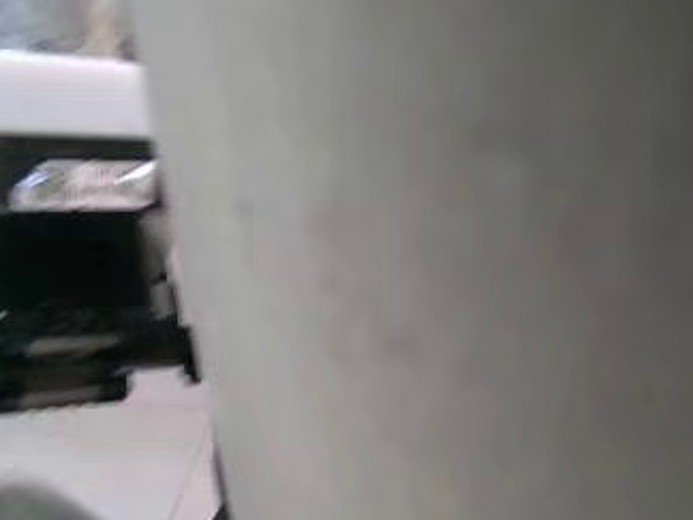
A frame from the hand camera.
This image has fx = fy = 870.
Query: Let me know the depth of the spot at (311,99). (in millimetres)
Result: 47 mm
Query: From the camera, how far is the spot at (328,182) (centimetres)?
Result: 4.8 cm
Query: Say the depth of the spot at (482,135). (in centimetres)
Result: 4.4 cm
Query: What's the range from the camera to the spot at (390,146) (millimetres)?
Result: 46 mm
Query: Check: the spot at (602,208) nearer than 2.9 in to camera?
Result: yes
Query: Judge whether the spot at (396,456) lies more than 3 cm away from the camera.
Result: yes
